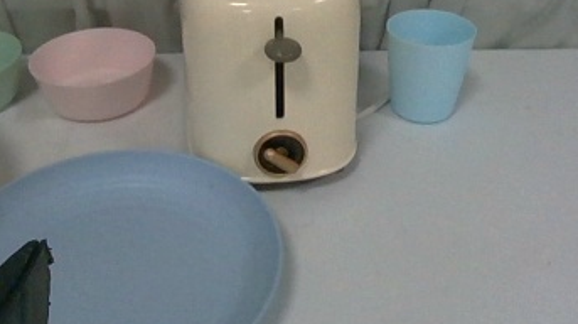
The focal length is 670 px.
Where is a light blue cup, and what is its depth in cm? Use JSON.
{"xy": [430, 63], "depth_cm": 56.6}
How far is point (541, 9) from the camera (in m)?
0.688
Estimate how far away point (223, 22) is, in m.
0.458
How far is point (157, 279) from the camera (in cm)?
44.3
